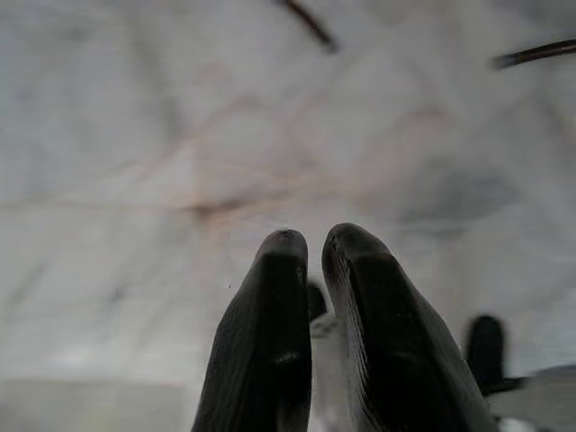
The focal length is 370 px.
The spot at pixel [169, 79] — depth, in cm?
Depth: 79.9 cm.
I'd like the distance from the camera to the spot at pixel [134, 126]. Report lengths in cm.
Looks like 79.1 cm.
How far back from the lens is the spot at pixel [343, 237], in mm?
I'd estimate 91 mm.
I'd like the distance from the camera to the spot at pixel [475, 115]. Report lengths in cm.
78.2 cm from the camera.
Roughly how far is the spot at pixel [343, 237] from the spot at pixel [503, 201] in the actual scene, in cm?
Best guess: 81.0 cm.
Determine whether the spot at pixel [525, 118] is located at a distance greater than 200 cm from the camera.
no
